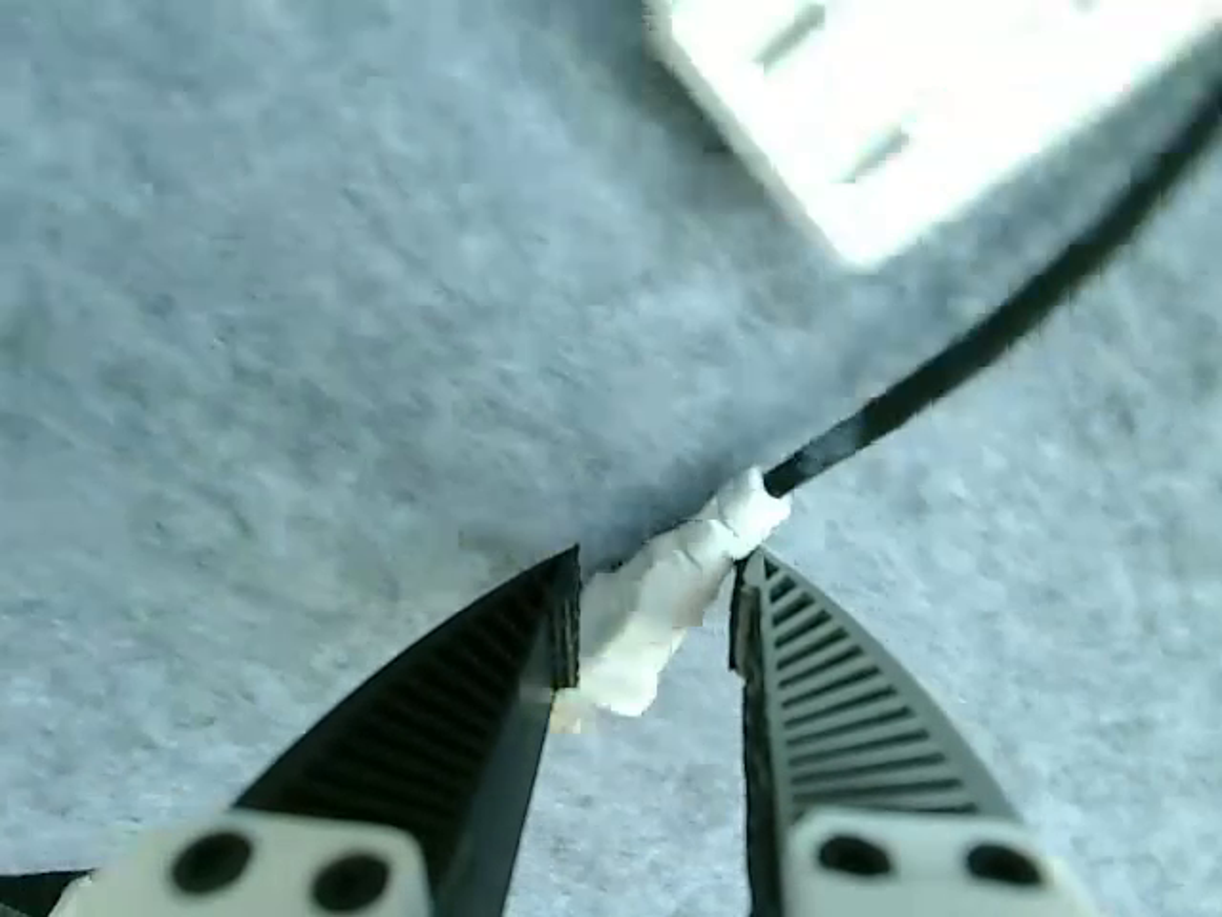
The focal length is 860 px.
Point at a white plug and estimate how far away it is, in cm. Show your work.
Location: (640, 629)
Opposite edges: (615, 567), (695, 626)
Span in pixels = √((695 − 615)² + (626 − 567)²) = 99 px
True span ≈ 1.5 cm
Distance from the camera = focal length × true span / span in pixels = 860 × 1.5 / 99 = 13.0 cm
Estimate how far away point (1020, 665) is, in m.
0.137
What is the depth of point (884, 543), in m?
0.126
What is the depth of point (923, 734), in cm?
9.1
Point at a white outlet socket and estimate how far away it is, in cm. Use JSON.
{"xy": [898, 96], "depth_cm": 7.6}
